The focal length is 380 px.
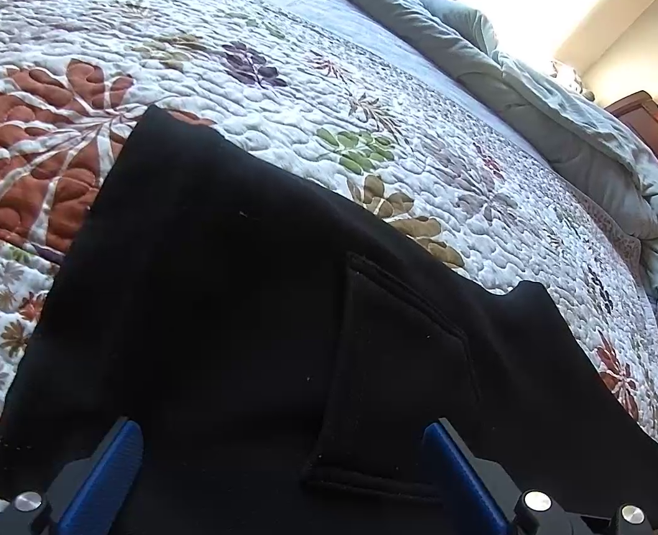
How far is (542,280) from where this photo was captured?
37.8 cm

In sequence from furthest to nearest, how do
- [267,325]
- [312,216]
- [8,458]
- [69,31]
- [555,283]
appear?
[555,283]
[69,31]
[312,216]
[267,325]
[8,458]

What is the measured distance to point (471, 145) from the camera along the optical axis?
0.54m

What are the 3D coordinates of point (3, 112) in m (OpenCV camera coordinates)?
(-0.176, -0.097, 0.143)

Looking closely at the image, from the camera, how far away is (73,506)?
2.10 inches

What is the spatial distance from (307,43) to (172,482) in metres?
0.54

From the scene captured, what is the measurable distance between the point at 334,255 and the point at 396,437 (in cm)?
7.5

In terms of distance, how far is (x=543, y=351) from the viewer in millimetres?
248

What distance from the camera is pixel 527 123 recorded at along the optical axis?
2.872ft

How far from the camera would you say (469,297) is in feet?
0.72

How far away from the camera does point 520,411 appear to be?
0.20 meters

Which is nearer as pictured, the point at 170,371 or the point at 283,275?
the point at 170,371

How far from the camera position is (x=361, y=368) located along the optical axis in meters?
0.14

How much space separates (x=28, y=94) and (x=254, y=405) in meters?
0.22

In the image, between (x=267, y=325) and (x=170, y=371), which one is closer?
(x=170, y=371)

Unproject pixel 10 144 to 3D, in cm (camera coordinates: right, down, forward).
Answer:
(-15.9, -7.1, 13.9)

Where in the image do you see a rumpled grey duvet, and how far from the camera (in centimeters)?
(563, 99), 87.3 centimeters
